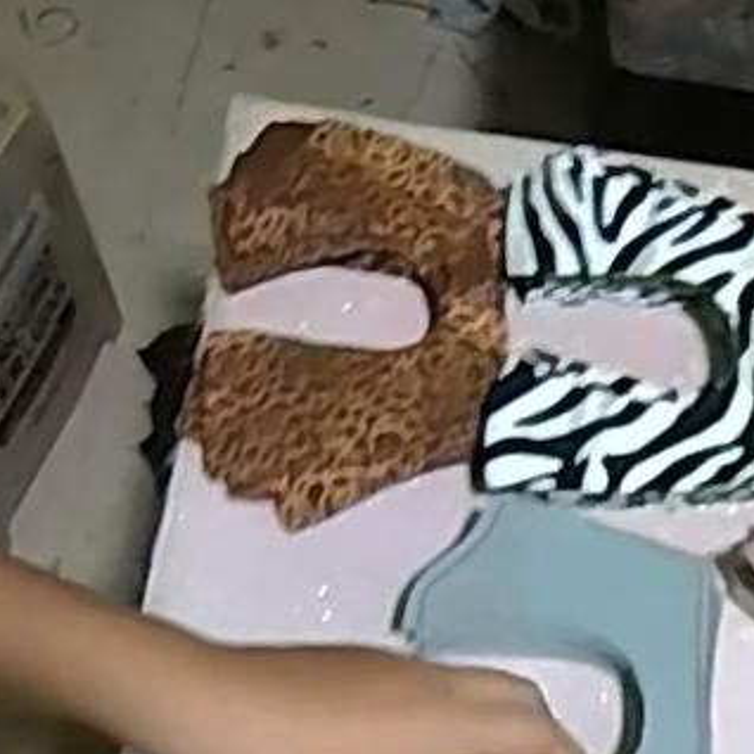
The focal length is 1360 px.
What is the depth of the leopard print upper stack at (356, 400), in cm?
61.4
